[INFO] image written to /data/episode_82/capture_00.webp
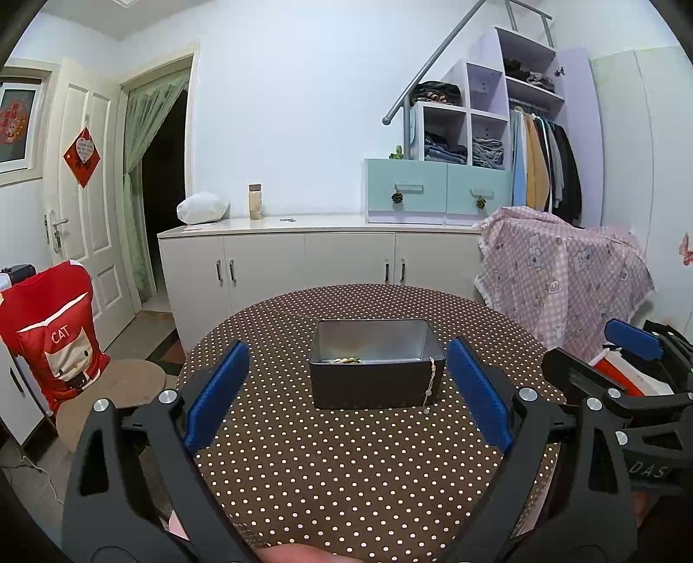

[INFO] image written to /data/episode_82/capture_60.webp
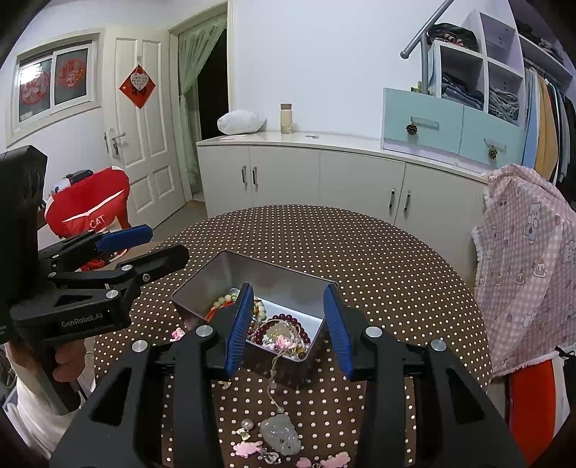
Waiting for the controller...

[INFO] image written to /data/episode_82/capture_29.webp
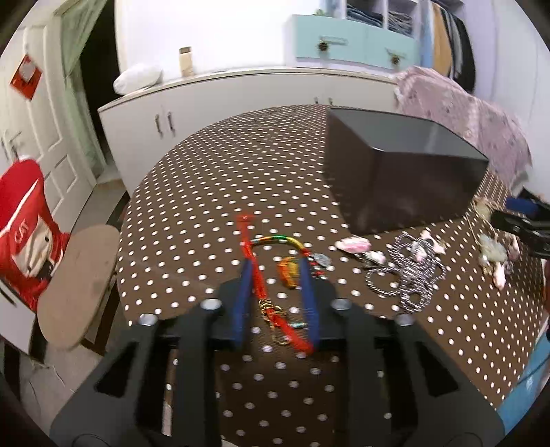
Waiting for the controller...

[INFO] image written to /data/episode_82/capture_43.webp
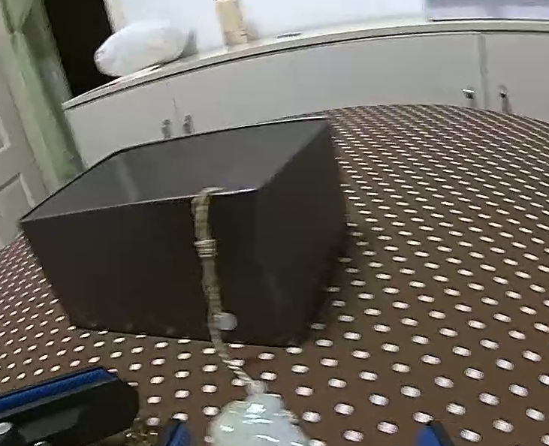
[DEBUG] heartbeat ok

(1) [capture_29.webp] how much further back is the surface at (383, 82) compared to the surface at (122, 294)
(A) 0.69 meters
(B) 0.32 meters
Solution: (A)
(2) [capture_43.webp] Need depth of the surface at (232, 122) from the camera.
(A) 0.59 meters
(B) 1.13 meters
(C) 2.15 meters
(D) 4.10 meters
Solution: (B)
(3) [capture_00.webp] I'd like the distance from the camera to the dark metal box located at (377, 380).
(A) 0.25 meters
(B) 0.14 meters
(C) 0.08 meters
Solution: (A)
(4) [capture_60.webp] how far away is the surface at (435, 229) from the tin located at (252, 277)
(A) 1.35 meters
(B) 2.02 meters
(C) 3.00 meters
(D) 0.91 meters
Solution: (D)
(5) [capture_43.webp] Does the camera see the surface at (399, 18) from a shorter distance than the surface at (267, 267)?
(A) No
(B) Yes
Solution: (A)
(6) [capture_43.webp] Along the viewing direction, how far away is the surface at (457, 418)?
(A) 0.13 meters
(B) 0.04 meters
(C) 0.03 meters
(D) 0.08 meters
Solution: (A)
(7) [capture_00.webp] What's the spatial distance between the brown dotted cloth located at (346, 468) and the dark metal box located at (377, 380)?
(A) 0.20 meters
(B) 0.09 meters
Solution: (B)
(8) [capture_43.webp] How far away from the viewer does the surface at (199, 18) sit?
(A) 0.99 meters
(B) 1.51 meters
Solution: (B)
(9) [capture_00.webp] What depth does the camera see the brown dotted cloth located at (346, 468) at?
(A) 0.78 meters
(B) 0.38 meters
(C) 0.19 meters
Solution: (C)
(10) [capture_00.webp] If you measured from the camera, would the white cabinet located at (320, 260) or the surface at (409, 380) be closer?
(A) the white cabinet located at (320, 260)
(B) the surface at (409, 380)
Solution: (B)
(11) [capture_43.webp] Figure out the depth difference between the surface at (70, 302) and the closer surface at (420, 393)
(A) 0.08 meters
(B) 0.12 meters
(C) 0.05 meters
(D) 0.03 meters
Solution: (A)
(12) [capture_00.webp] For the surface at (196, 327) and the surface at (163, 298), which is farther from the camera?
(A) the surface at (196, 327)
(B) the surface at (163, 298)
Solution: (B)
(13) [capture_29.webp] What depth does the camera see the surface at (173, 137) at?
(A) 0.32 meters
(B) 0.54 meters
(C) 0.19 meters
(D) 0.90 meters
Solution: (D)
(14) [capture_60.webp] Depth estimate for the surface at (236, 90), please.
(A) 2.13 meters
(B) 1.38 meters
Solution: (B)
